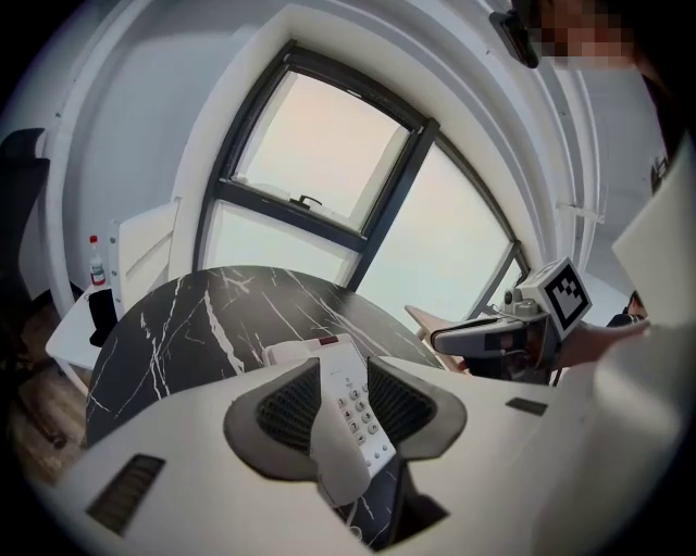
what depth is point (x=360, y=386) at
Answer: Approx. 0.224 meters.
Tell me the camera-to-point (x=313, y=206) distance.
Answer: Approx. 0.864 meters.
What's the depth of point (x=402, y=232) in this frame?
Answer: Approx. 1.039 meters.
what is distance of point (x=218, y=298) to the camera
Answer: Approx. 0.312 meters.
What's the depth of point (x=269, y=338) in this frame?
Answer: Approx. 0.293 meters.
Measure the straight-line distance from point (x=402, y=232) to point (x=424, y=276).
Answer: Approx. 0.433 meters.
